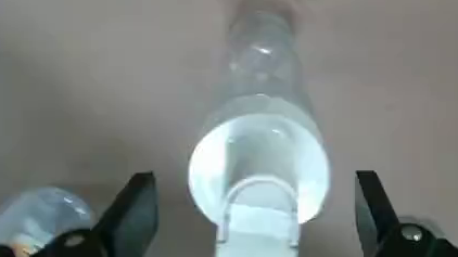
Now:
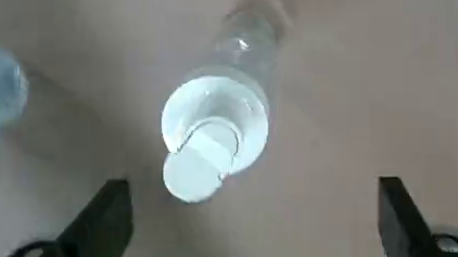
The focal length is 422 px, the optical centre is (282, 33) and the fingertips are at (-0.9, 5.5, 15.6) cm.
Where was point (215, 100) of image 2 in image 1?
[241, 146]
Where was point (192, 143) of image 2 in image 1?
[238, 224]
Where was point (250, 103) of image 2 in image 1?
[284, 131]
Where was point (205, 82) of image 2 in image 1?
[223, 130]
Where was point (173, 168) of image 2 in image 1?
out of view
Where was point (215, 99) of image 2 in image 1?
[240, 145]
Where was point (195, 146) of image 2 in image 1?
[242, 227]
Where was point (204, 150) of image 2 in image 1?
[256, 225]
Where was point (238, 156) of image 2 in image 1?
[300, 208]
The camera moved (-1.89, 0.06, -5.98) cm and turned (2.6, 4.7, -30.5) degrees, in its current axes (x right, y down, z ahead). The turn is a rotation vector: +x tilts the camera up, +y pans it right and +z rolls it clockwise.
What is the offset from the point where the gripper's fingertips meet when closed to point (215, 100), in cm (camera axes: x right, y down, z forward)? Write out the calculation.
Same point in image 1: (241, 146)
Lens distortion: small
With the camera's turn undone = (241, 146) rotated by (-2.6, -4.7, 30.5) degrees = (148, 121)
Disparity in x = 148 - 215 = -67 px
Pixels from centre = 148 - 282 = -134 px
Depth = (focal length * move right - pixels from centre * move ahead) / disparity = (422 * (-1.89) - (-134) * (-5.98)) / (-67) = (-797.58 - 801.32) / (-67) = -1598.9 / (-67) = 23.9 cm
Right of the camera = (x - centre x) * depth / focal length = (215 - 282) * 23.9 / 422 = -3.8 cm
Down from the camera = (y - centre y) * depth / focal length = (100 - 33) * 23.9 / 422 = 3.8 cm
From the fingertips = (right, down, depth) - fingertips = (-3.8, 3.8, 23.9) - (-0.9, 5.5, 15.6) = (-2.9, -1.7, 8.3) cm
Between the fingers? no
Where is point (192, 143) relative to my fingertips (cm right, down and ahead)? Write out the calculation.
Same point in image 1: (238, 224)
Lens distortion: small
With the camera's turn undone = (238, 224) rotated by (-2.6, -4.7, 30.5) degrees = (103, 191)
Disparity in x = 103 - 192 = -89 px
Pixels from centre = 103 - 282 = -179 px
Depth = (focal length * move right - pixels from centre * move ahead) / disparity = (422 * (-1.89) - (-179) * (-5.98)) / (-89) = (-797.58 - 1070.42) / (-89) = -1868 / (-89) = 21.0 cm
Right of the camera = (x - centre x) * depth / focal length = (192 - 282) * 21.0 / 422 = -4.5 cm
Down from the camera = (y - centre y) * depth / focal length = (143 - 33) * 21.0 / 422 = 5.5 cm
From the fingertips = (right, down, depth) - fingertips = (-4.5, 5.5, 21.0) - (-0.9, 5.5, 15.6) = (-3.6, 0.0, 5.4) cm
Between the fingers? no
